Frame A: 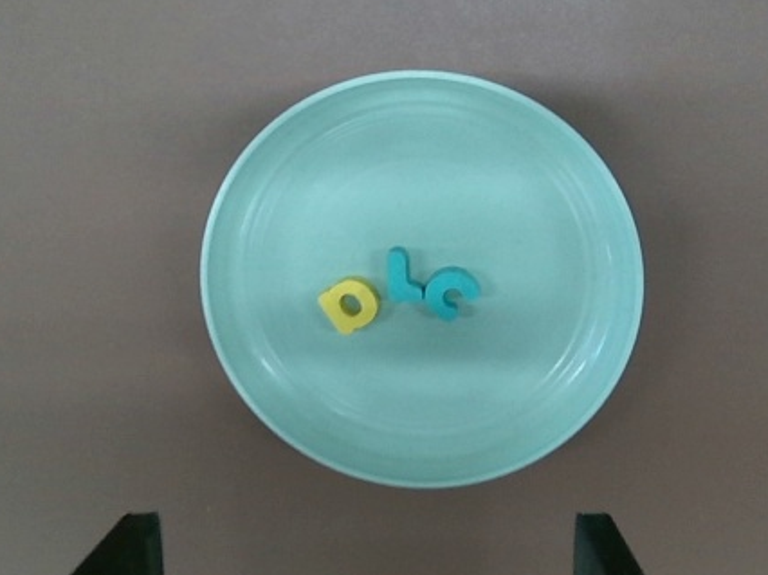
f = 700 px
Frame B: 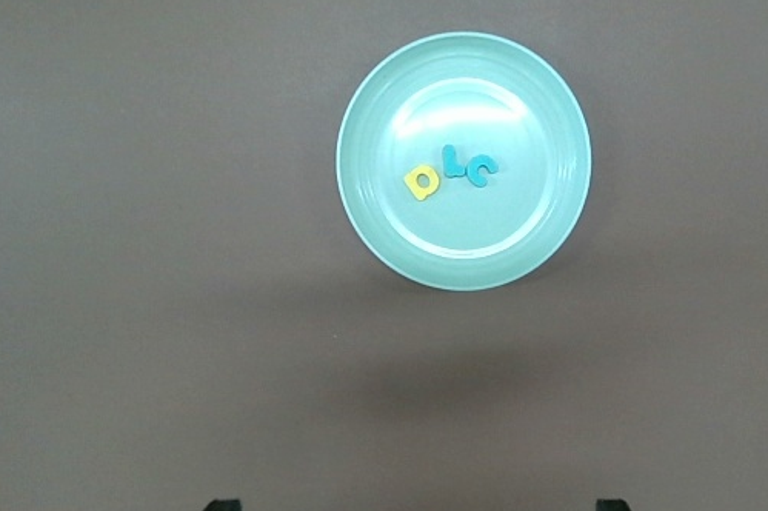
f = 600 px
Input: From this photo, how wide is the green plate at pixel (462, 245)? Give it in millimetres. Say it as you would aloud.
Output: two hundred millimetres
